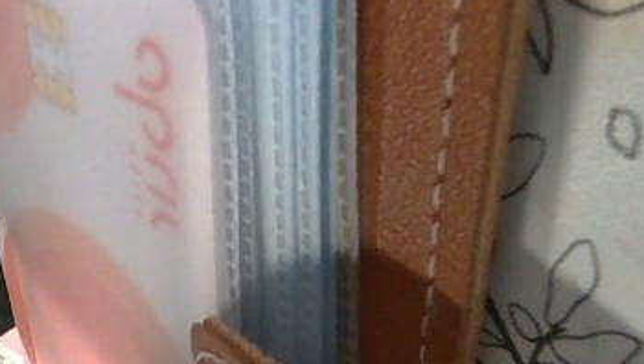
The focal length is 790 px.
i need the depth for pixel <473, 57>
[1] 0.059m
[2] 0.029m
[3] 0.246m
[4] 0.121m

[1] 0.059m

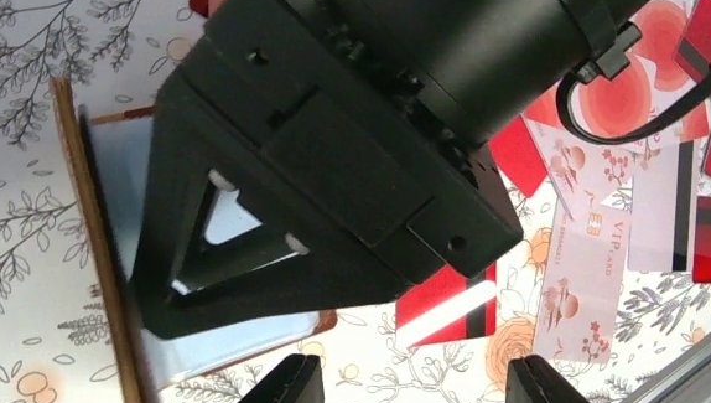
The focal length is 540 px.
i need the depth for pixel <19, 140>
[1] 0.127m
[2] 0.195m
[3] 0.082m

[2] 0.195m

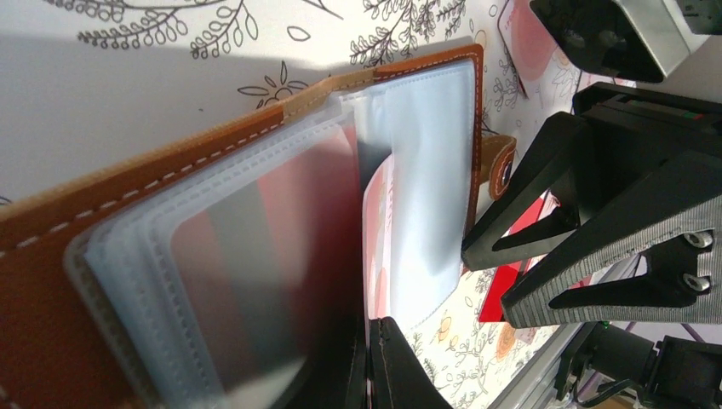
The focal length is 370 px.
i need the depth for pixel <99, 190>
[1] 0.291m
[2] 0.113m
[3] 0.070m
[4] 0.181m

[3] 0.070m

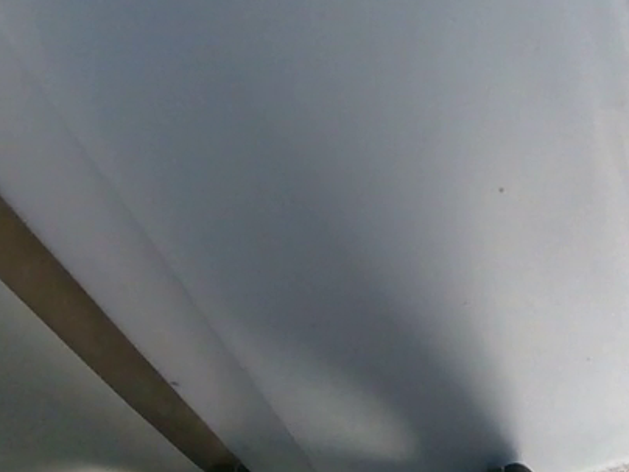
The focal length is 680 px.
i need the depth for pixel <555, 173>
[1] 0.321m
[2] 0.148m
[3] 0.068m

[3] 0.068m

